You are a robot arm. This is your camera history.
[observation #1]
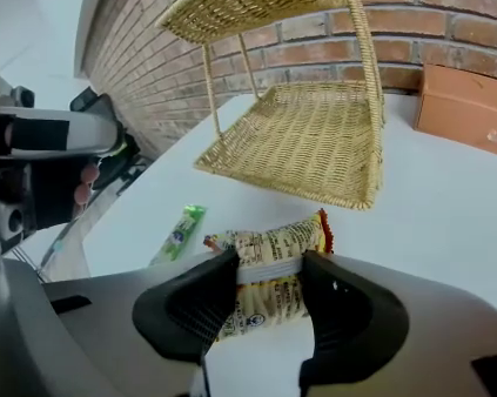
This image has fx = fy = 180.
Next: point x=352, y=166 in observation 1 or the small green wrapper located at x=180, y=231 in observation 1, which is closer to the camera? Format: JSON {"result": "point x=352, y=166 in observation 1"}
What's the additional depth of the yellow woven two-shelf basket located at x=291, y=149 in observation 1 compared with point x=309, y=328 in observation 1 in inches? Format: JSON {"result_in": 4.2}
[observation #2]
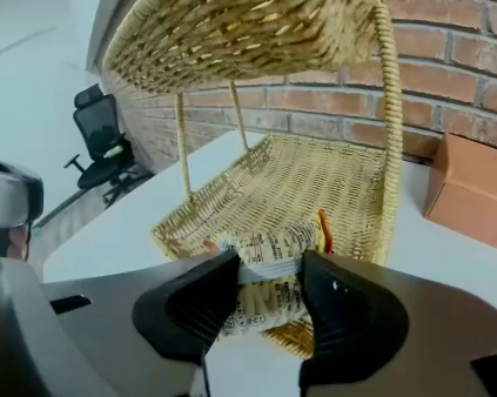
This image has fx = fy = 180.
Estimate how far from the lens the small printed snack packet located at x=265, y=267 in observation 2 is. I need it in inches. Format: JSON {"result_in": 4.1}
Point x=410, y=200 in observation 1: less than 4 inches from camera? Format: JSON {"result": false}
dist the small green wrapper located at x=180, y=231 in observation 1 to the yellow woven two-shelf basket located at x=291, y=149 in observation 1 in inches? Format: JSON {"result_in": 7.4}
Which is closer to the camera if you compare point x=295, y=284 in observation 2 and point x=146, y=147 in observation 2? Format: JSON {"result": "point x=295, y=284 in observation 2"}
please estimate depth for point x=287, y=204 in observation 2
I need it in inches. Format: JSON {"result_in": 9.2}
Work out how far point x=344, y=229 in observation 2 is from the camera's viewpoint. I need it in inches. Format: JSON {"result_in": 7.2}
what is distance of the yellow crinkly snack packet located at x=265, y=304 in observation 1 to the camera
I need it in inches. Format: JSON {"result_in": 4.4}
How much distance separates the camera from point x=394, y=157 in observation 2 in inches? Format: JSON {"result_in": 2.6}
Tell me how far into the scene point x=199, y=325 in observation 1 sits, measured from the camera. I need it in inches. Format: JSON {"result_in": 3.2}
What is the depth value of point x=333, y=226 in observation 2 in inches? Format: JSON {"result_in": 7.6}
